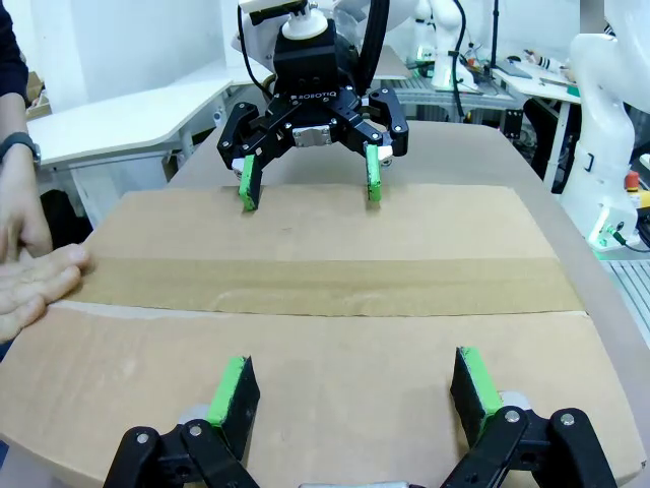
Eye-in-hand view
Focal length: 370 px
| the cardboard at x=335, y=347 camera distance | 161 millimeters |
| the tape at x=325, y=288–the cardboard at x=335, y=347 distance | 49 millimeters |
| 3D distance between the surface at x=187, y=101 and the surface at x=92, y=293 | 911 millimeters |
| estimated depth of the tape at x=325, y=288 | 204 millimeters |
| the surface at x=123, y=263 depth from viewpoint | 227 millimeters |
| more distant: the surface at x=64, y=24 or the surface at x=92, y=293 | the surface at x=64, y=24 |
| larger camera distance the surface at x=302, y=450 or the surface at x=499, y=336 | the surface at x=499, y=336 |
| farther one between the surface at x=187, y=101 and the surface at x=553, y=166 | the surface at x=553, y=166 |
